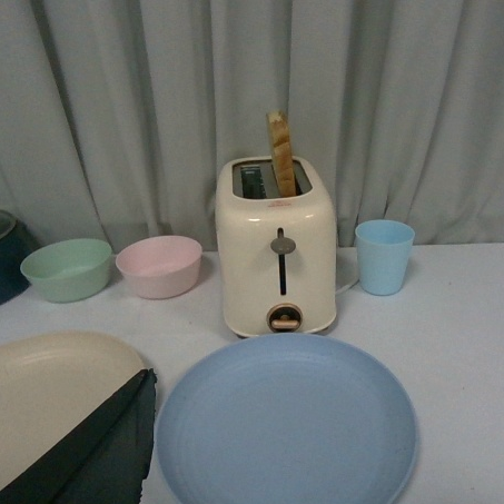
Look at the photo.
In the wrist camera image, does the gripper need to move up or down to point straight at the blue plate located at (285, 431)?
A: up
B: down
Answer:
B
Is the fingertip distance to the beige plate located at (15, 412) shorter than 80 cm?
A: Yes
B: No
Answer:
A
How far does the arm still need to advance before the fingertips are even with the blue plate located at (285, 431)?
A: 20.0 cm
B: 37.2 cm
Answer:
A
